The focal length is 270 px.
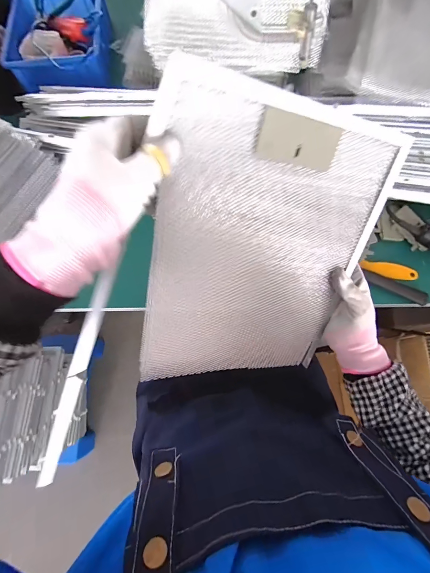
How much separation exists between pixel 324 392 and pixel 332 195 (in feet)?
1.29

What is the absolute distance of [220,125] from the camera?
232 millimetres

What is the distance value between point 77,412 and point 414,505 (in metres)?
0.88

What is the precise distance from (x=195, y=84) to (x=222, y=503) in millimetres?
324

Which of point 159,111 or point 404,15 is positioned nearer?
point 159,111

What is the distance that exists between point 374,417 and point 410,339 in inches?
11.82

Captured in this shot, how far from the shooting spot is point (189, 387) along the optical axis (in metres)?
0.48

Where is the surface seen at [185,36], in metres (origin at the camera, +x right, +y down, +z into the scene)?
(-0.044, -0.378, 0.410)

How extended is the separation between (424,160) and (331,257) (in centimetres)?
30.9

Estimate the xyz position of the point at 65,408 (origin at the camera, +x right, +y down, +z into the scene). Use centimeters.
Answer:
(-19.5, 15.8, 35.4)

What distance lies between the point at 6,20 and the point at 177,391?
2.867 ft

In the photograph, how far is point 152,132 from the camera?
0.716ft

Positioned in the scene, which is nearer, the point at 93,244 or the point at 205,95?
the point at 93,244

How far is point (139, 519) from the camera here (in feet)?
0.64

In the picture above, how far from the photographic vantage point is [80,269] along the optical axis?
7.21 inches

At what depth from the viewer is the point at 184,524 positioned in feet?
0.63

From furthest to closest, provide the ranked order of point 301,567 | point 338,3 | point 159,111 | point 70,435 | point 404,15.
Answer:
point 70,435, point 338,3, point 404,15, point 159,111, point 301,567

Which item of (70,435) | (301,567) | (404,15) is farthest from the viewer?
(70,435)

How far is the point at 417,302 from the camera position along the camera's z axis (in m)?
0.46

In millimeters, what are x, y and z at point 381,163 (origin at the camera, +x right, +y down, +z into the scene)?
(180, -133, 295)

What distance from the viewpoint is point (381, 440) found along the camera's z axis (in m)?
0.37

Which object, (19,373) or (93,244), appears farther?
(19,373)

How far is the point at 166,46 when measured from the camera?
418mm
